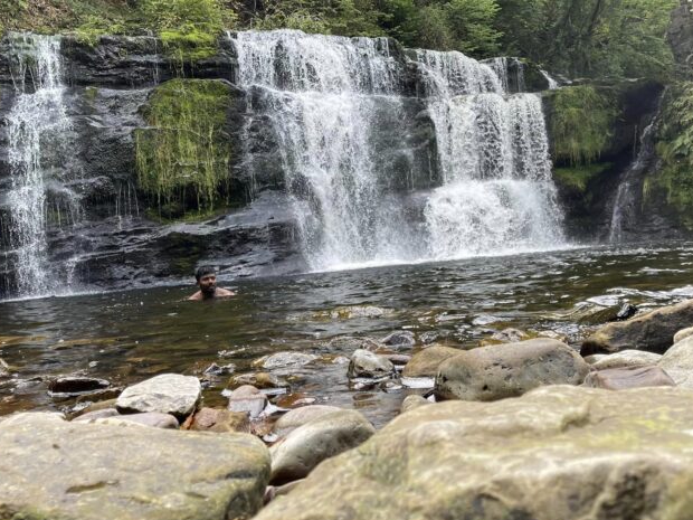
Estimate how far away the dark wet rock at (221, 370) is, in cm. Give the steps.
Edges: (204, 370), (236, 368)
Physical size ≈ 32.0 cm
Apparent size = √((236 − 204)² + (370 − 368)²) = 32 px
Focal length ≈ 630 px
Distance = focal length × physical size / apparent size = 630 × 32.0 / 32 = 630.0 cm
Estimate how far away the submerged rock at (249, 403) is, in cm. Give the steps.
Edges: (230, 394), (265, 407)
Physical size ≈ 29.6 cm
Apparent size = √((265 − 230)² + (407 − 394)²) = 37 px
Distance = focal length × physical size / apparent size = 630 × 29.6 / 37 = 504.0 cm
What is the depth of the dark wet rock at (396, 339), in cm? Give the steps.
Edges: (381, 339), (416, 339)
Physical size ≈ 38.7 cm
Apparent size = 416 − 381 = 35 px
Distance = focal length × physical size / apparent size = 630 × 38.7 / 35 = 696.6 cm
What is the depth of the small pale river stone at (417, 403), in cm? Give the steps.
Edges: (400, 412), (431, 401)
Physical size ≈ 23.2 cm
Apparent size = √((431 − 400)² + (412 − 401)²) = 33 px
Distance = focal length × physical size / apparent size = 630 × 23.2 / 33 = 442.9 cm
